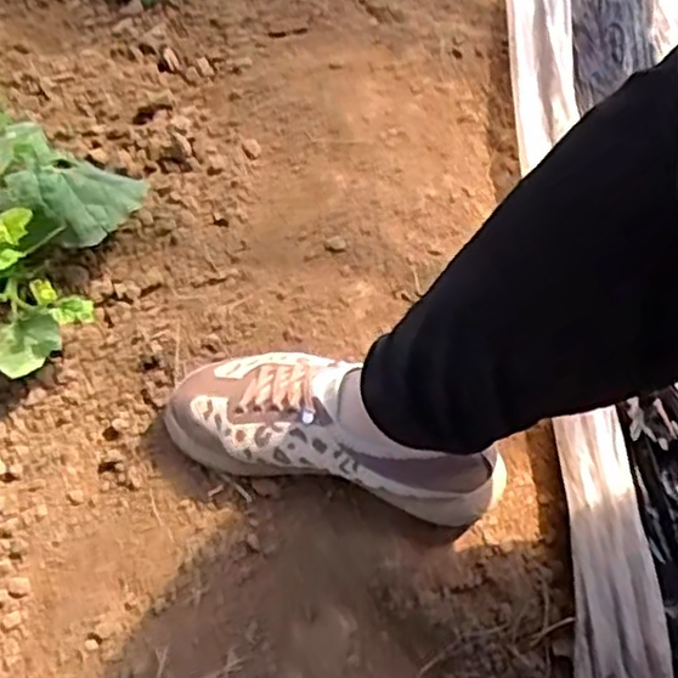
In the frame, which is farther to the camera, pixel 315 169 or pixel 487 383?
pixel 315 169

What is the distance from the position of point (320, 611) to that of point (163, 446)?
178mm

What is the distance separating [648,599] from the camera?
0.563 meters

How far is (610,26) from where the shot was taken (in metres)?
0.868

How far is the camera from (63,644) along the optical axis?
56.3 cm

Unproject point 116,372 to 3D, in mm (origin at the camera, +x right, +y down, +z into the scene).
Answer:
(-185, 27, 664)

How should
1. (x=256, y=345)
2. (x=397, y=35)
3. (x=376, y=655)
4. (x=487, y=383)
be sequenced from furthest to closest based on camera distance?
(x=397, y=35)
(x=256, y=345)
(x=376, y=655)
(x=487, y=383)

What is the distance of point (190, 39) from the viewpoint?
86.6cm

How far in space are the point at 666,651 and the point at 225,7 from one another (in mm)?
755

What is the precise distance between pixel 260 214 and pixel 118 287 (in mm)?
145

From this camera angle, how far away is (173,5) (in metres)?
0.883

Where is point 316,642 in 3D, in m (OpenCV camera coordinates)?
(-0.015, 0.202, 0.540)

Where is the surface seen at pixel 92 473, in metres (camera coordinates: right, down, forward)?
(-0.192, 0.104, 0.627)

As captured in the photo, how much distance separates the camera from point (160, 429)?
2.085 feet

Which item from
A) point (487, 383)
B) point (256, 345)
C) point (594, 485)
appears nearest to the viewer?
point (487, 383)

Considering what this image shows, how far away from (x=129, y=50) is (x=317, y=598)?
2.039ft

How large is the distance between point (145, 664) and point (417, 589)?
0.623 feet

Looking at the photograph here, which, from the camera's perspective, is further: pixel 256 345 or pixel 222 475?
pixel 256 345

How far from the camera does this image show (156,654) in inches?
21.22

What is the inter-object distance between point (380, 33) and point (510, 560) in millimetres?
557

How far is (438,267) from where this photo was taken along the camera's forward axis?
0.722m

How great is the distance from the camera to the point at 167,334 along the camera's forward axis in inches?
26.45

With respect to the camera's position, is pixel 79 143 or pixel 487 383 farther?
pixel 79 143
